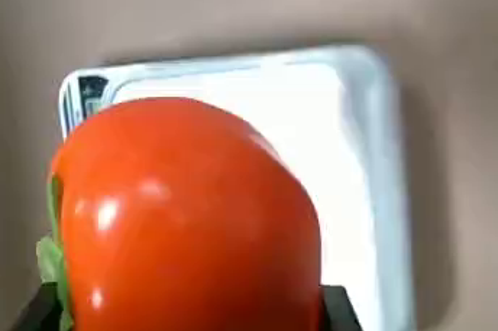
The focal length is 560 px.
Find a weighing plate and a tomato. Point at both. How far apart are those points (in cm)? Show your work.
Weighing plate: at (323, 103), depth ≈ 23.6 cm
Tomato: at (188, 229), depth ≈ 11.9 cm
Offset across the image ≈ 5.6 cm
Depth offset = 23.6 − 11.9 = 11.7 cm
Distance = √(offset across the image² + depth offset²) = √(5.6² + 11.7²) = 13.0 cm
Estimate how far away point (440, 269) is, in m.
0.25
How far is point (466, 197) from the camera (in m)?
0.24
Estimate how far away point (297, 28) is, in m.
0.27
